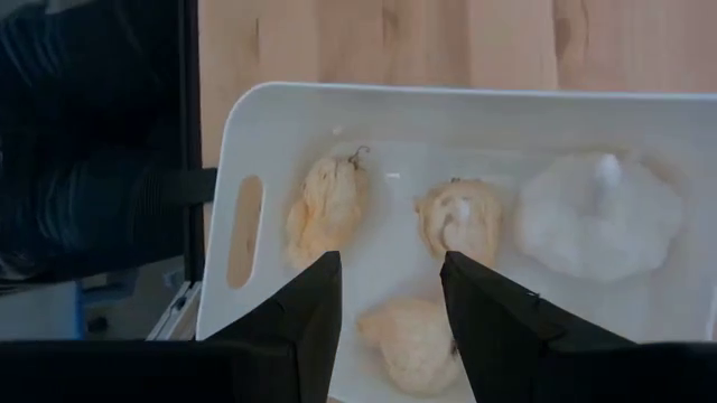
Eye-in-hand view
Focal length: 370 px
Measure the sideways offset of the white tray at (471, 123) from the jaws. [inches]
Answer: right 2 inches
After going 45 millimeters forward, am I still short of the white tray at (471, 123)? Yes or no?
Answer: yes
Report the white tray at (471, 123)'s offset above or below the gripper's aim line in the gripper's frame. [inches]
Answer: up 1 inch
